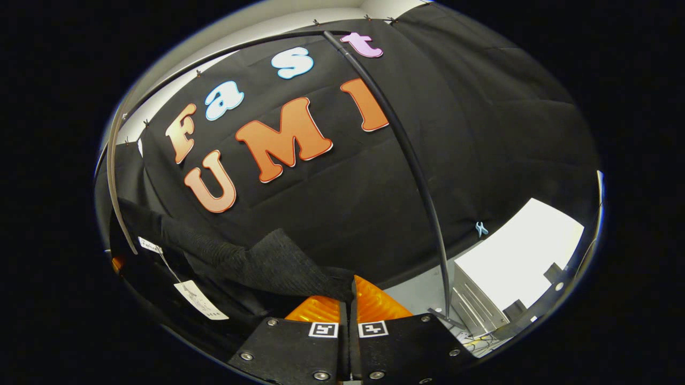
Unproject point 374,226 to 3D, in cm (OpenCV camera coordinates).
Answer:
(16.2, 18.1, 89.1)

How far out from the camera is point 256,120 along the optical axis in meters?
0.675

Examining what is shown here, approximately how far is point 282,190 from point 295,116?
16.15 inches

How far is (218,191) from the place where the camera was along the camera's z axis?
2.325 feet

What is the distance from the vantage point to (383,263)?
0.976 m

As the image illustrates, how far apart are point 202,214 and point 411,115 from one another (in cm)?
132.3

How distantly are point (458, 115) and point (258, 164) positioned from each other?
118.1cm

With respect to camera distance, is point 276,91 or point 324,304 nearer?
point 324,304

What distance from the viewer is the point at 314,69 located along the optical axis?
0.646m

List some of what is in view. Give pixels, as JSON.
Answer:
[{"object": "white box", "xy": [516, 256]}, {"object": "paper tag", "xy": [200, 302]}]

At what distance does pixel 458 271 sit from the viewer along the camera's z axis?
18.27 inches

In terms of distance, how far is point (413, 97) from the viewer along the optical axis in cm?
73.7

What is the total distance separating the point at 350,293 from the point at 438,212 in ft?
3.254

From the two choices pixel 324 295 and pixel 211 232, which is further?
pixel 211 232

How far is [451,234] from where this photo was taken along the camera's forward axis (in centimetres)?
97.6

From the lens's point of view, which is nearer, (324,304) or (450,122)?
(324,304)

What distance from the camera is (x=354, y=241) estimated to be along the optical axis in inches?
35.51

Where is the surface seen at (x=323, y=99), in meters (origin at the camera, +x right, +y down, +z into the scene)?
(-0.101, -0.534, 0.698)
